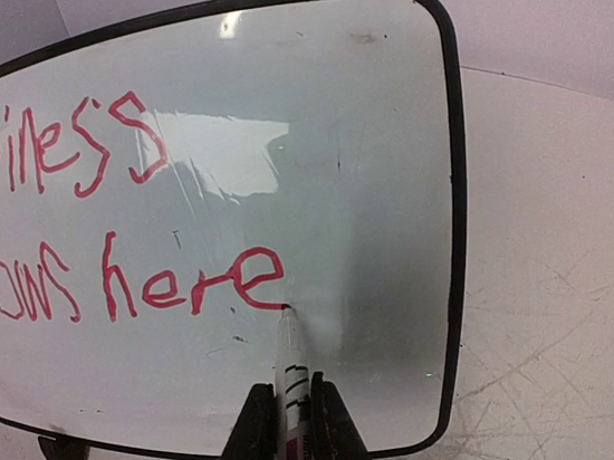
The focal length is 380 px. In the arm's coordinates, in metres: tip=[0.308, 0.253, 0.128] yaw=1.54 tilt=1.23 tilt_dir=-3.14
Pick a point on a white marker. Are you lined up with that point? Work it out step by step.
White marker: pixel (290, 370)
Spot straight below the gripper: (322, 454)
Offset right in the image: about -0.001 m
Offset up in the image: about 0.007 m
Image right, in the arm's axes = (cos(yaw), sin(yaw)) = (cos(1.54), sin(1.54)) = (0.031, 1.000)
Image up, in the arm's axes = (-sin(yaw), cos(yaw)) = (-1.000, 0.031)
Move = offset right * image right + offset up * image up = -0.001 * (0.031, 1.000) + 0.007 * (-1.000, 0.031) = (-0.007, -0.001) m
Goal = tip + move = (0.308, 0.253) + (-0.007, -0.001) = (0.301, 0.252) m
Length of the move = sqrt((-0.007)^2 + (-0.001)^2) = 0.007 m
Lined up (within 0.02 m)? 0.007 < 0.02, so yes
